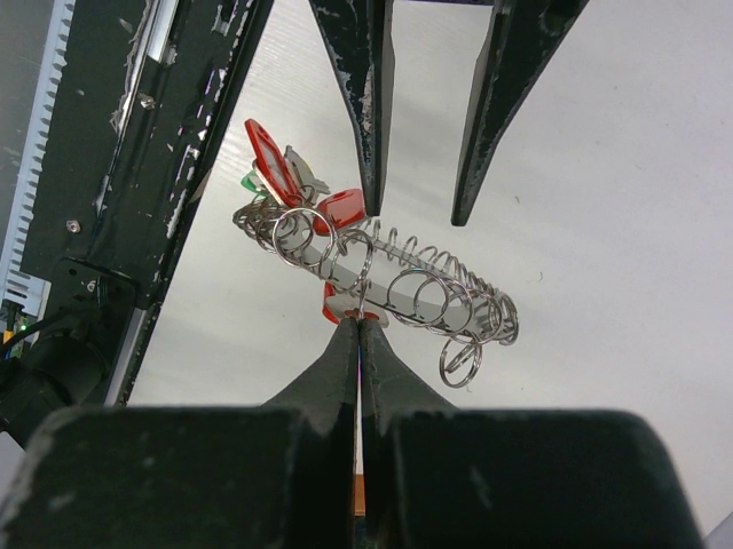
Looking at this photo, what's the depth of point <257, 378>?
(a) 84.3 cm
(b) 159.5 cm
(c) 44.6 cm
(c) 44.6 cm
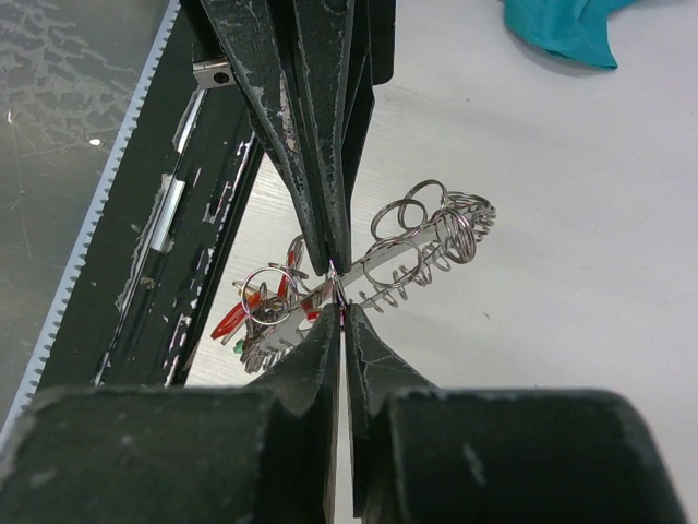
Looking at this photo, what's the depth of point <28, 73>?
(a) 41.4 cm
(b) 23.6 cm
(a) 41.4 cm
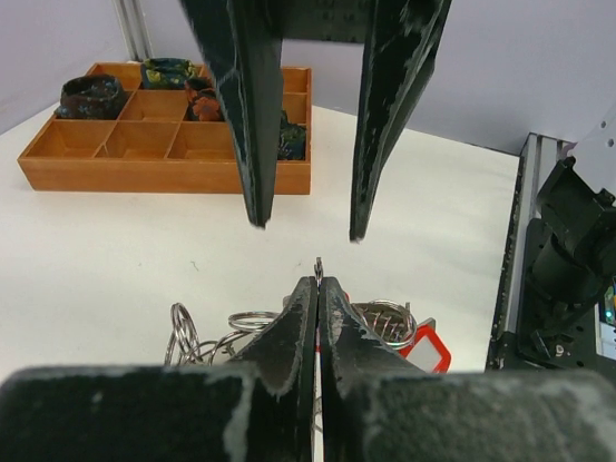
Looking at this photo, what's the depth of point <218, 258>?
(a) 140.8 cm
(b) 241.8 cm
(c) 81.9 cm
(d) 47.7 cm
(d) 47.7 cm
